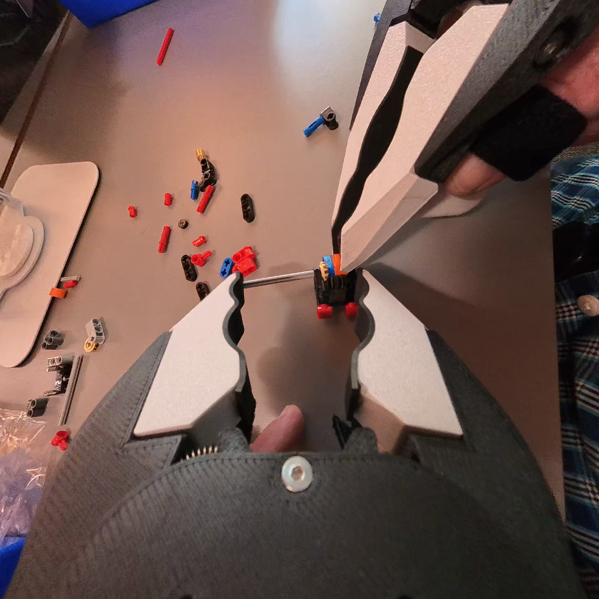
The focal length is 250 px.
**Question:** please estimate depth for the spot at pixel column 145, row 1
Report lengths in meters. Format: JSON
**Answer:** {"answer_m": 0.319}

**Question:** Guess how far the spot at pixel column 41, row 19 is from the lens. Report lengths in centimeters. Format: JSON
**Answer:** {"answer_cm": 39.3}

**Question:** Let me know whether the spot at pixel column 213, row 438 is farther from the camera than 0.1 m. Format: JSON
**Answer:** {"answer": false}

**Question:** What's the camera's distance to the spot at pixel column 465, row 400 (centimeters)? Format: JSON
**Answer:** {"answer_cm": 6.7}

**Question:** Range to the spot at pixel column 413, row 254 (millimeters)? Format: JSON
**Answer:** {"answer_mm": 146}

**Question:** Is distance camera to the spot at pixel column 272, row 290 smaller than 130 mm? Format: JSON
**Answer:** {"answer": false}

